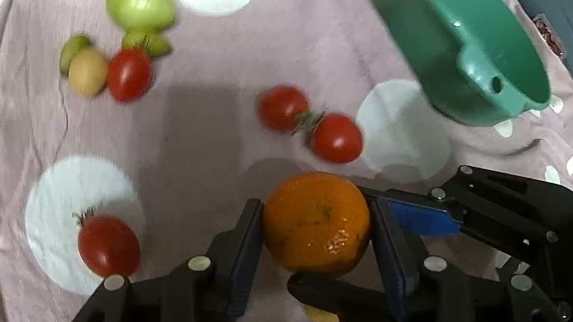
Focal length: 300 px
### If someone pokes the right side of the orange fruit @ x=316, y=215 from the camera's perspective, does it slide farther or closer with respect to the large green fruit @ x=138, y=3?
closer

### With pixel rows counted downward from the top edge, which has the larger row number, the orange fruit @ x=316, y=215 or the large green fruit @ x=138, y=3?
the orange fruit

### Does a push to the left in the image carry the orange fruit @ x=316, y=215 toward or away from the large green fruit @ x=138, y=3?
toward

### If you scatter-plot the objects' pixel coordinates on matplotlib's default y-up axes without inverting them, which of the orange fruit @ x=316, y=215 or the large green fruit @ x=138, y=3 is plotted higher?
the orange fruit

